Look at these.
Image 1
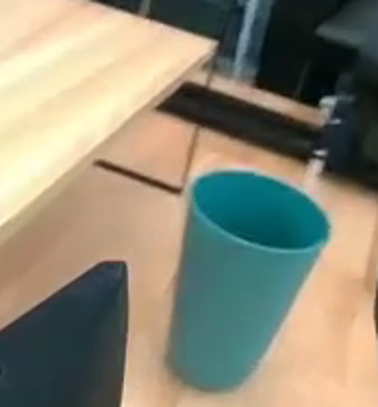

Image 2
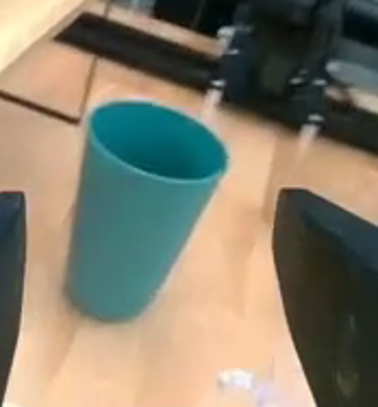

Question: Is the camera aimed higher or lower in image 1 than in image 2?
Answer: higher

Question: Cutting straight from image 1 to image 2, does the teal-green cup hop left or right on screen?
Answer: left

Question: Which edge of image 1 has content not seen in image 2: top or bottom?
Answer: top

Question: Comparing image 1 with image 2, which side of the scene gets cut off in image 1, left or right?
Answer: right

